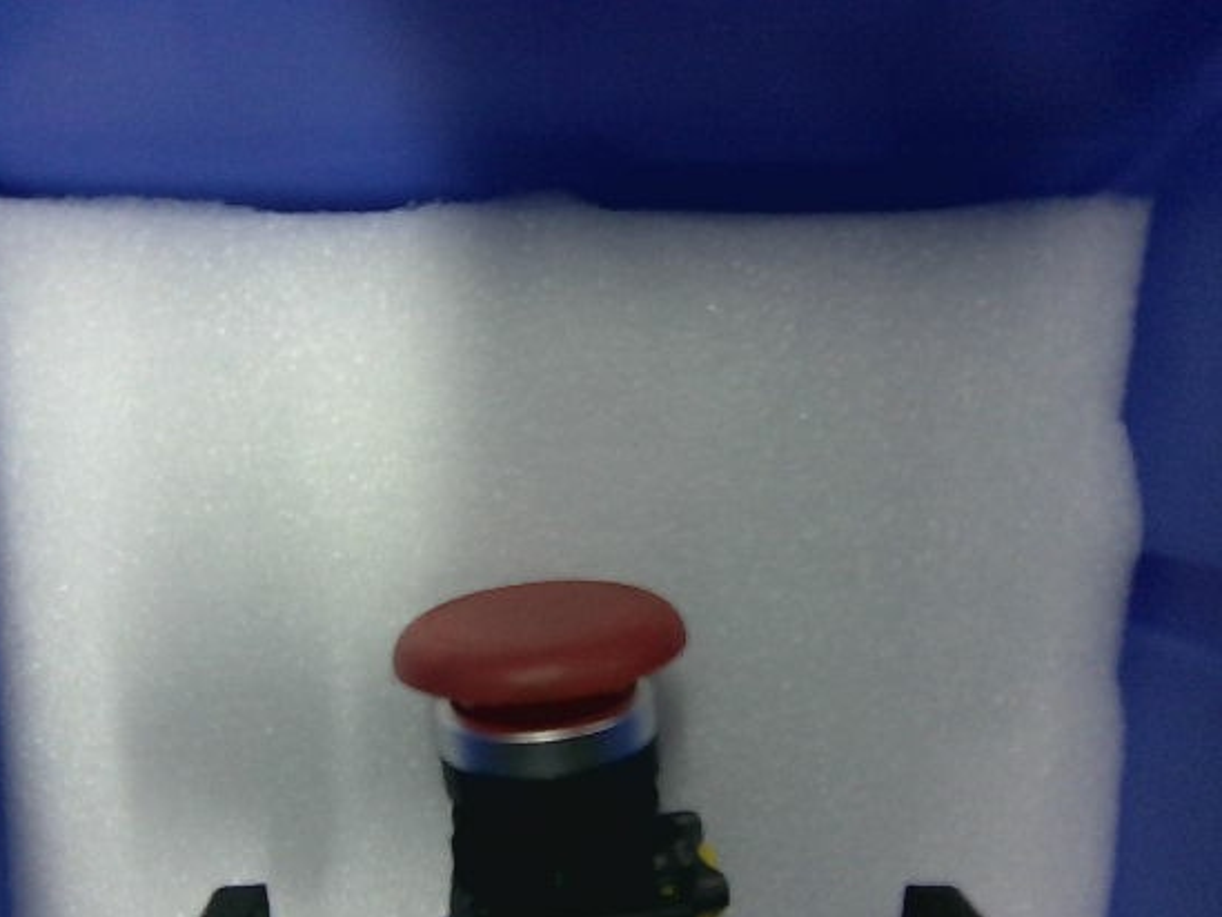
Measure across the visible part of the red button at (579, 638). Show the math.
Real span ≈ 3.7 cm
Edge pixels: (397, 667), (681, 623)
Span in pixels = √((681 − 397)² + (667 − 623)²) = 287 px
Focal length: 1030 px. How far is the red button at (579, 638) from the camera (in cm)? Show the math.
Depth = focal length × real span / span in pixels = 1030 × 3.7 / 287 = 13.3 cm
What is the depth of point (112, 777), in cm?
16.2
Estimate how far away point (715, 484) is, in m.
0.155
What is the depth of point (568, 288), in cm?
15.2
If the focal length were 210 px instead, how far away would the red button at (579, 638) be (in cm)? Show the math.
Depth = focal length × real span / span in pixels = 210 × 3.7 / 287 = 2.7 cm
